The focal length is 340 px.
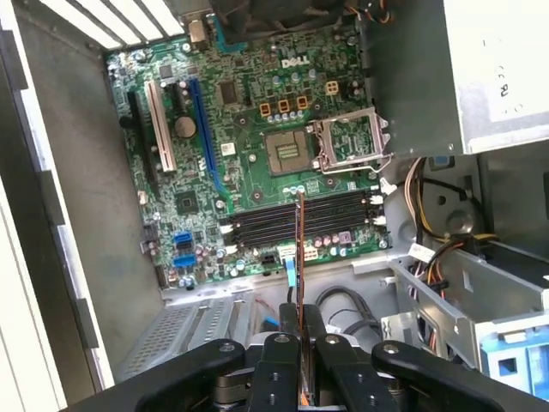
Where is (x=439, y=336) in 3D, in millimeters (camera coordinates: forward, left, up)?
(270, -132, -101)

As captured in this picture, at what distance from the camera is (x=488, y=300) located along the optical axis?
27.1 centimetres

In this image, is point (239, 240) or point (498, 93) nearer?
point (498, 93)

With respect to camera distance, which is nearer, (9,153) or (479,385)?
(479,385)

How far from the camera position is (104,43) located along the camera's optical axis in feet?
1.018

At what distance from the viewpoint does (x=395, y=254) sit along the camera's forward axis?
36.2cm

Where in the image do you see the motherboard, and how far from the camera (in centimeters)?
(250,129), 33.6 centimeters

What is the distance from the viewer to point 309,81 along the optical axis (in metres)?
0.331

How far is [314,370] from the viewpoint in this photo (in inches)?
4.52

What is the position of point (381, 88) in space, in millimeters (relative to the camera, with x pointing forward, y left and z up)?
(315, -99, 113)

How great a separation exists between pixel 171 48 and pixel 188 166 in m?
0.115

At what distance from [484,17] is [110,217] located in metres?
0.302

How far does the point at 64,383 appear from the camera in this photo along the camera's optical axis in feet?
0.655

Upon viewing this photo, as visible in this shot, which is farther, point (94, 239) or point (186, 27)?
point (186, 27)

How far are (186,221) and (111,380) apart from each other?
167 mm

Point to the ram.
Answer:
(298, 249)

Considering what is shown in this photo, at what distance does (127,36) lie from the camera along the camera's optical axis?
0.305m

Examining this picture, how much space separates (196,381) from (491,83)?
0.216m

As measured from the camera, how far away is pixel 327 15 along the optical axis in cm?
25.8
